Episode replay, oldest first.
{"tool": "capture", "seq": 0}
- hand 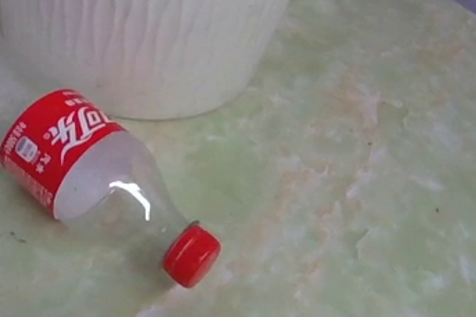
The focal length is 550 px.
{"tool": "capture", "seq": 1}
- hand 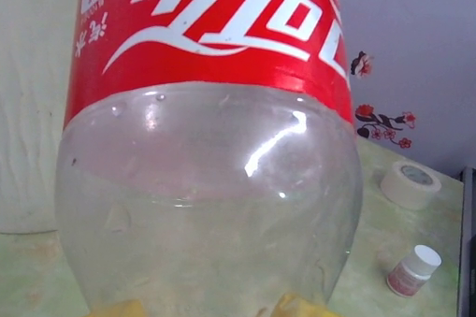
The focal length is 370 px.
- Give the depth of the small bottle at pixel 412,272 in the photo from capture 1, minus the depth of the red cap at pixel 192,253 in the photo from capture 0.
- 76 mm
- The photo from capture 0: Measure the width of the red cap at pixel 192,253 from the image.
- roughly 29 mm
